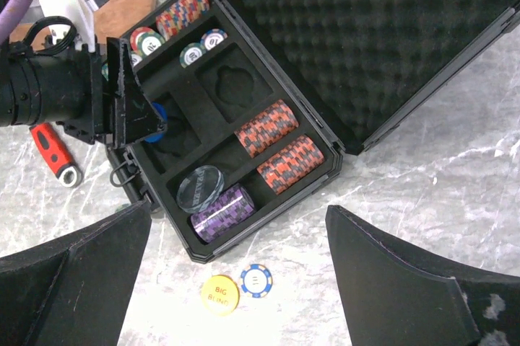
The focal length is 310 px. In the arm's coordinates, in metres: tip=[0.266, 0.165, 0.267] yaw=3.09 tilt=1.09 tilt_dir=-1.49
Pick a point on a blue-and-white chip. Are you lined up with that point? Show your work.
Blue-and-white chip: pixel (256, 277)
Going straight down, the gripper lands at: (298, 226)
Offset right in the image ≈ -0.054 m
Offset up in the image ≈ -0.063 m
Image right, in the arm's axes = (cos(yaw), sin(yaw)) = (cos(3.09), sin(3.09)) = (-0.999, 0.052)
Image up, in the arm's axes = (-sin(yaw), cos(yaw)) = (-0.052, -0.999)
Move = offset right * image right + offset up * image up = -0.054 * (-0.999, 0.052) + (-0.063) * (-0.052, -0.999) = (0.057, 0.060) m
Goal = tip + move = (0.266, 0.165) + (0.057, 0.060) = (0.323, 0.225) m
Length of the move = sqrt(0.057^2 + 0.060^2) = 0.083 m
Lined up (within 0.02 m)? 0.083 >= 0.02, so no
